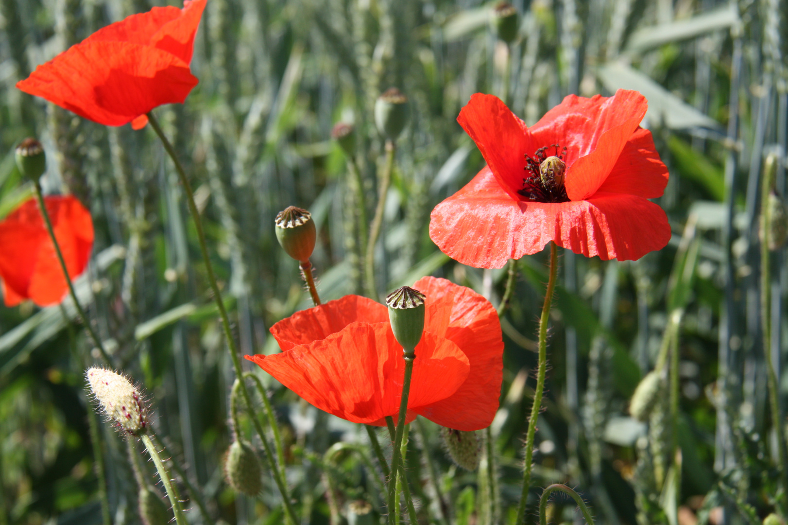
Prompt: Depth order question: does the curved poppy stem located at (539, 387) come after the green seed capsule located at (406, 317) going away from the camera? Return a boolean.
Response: True

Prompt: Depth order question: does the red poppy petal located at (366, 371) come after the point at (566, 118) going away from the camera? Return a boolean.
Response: False

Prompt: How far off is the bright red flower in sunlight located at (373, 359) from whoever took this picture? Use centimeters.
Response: 23.8

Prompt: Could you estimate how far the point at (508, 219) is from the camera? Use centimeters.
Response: 24.8

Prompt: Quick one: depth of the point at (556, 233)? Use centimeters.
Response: 24.1

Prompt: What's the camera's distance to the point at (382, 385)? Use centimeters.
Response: 24.2

